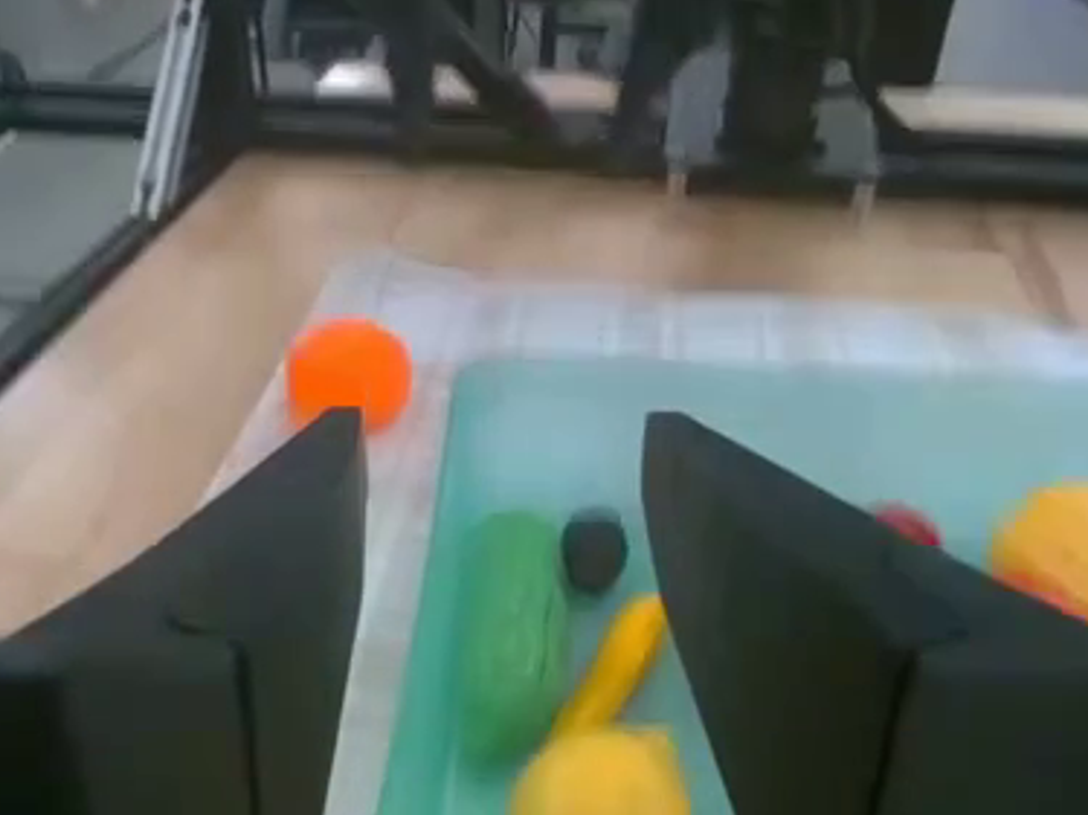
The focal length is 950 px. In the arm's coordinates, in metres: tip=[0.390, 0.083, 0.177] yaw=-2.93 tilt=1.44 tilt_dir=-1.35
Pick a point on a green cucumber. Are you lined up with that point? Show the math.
Green cucumber: at (512, 656)
Spot straight below the gripper: below the image
Offset right in the image ≈ 0.014 m
Offset up in the image ≈ 0.102 m
Image right, in the arm's axes = (cos(yaw), sin(yaw)) = (cos(-2.93), sin(-2.93)) = (-0.978, -0.210)
Image up, in the arm's axes = (-sin(yaw), cos(yaw)) = (0.210, -0.978)
Move = offset right · image right + offset up · image up = 0.014 · (-0.978, -0.210) + 0.102 · (0.210, -0.978) = (0.008, -0.103) m
New position = tip + move = (0.390, 0.083) + (0.008, -0.103) = (0.398, -0.020) m
Distance to move = √(0.008² + (-0.103)²) = 0.103 m
Lined up (within 0.02 m)? 0.103 ≥ 0.02, so no
